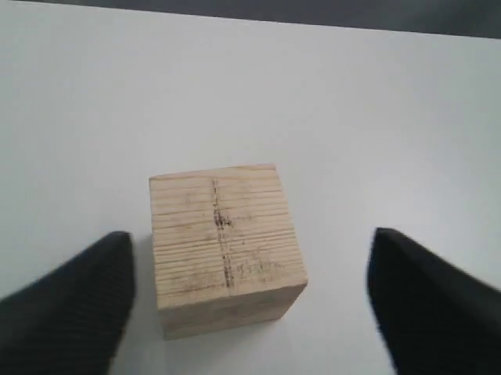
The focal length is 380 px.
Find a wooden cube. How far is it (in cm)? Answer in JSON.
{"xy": [230, 271], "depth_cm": 20.9}
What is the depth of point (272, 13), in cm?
109.9
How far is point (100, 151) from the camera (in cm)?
33.9
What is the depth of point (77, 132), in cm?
34.9
